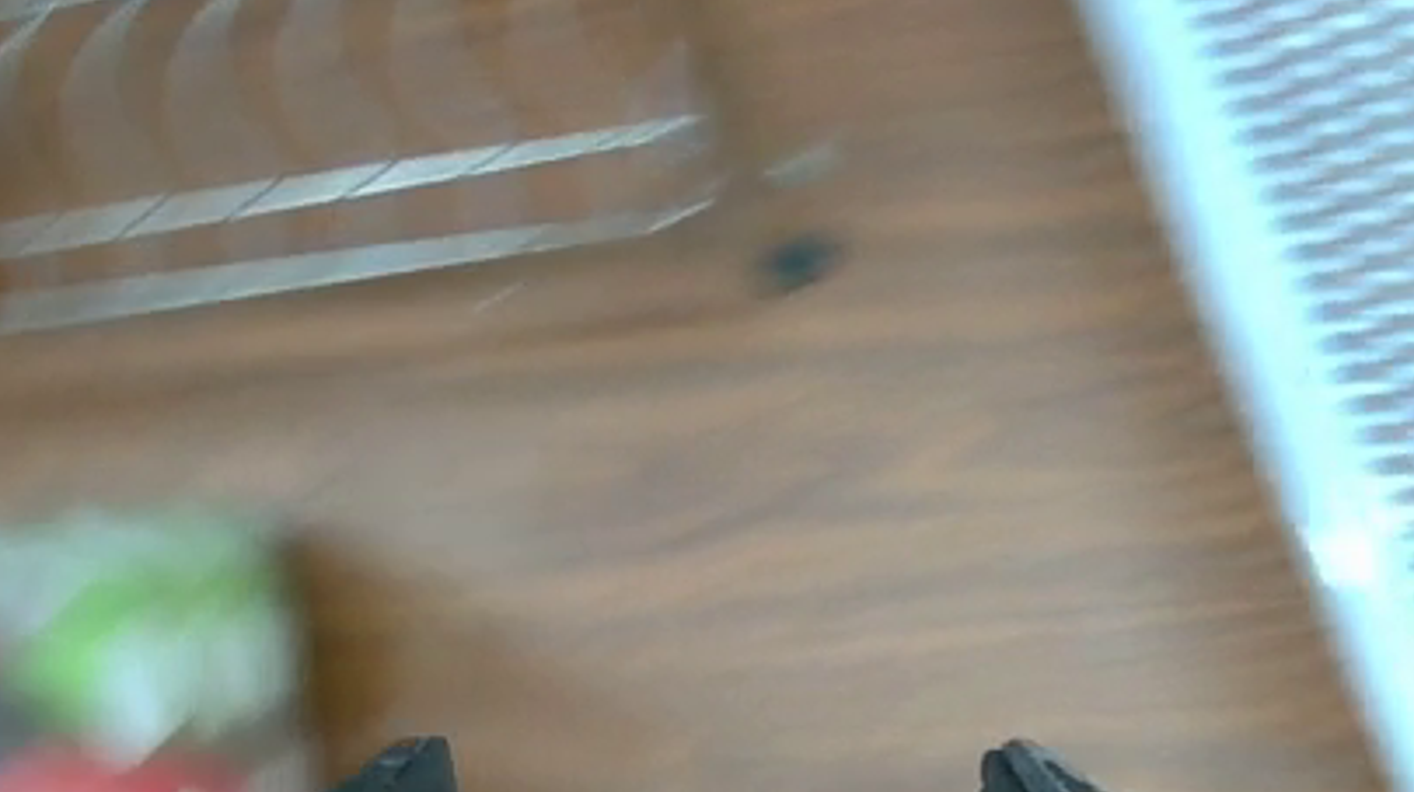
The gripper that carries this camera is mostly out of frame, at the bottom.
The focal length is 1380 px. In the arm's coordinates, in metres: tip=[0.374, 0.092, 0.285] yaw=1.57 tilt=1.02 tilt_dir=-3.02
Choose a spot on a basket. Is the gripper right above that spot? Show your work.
Basket: pixel (1394, 263)
Spot straight below the gripper: (895, 775)
Offset right in the picture ≈ 0.147 m
Offset up in the picture ≈ 0.145 m
Picture right, in the arm's axes = (cos(yaw), sin(yaw)) = (cos(1.57), sin(1.57)) = (0.001, 1.000)
Picture up, in the arm's axes = (-sin(yaw), cos(yaw)) = (-1.000, 0.001)
Move = offset right × picture right + offset up × picture up = 0.147 × (0.001, 1.000) + 0.145 × (-1.000, 0.001) = (-0.145, 0.147) m
Goal = tip + move = (0.374, 0.092) + (-0.145, 0.147) = (0.229, 0.239) m
Distance to move = √((-0.145)² + 0.147²) = 0.206 m
Lined up (within 0.02 m)? 0.206 ≥ 0.02, so no
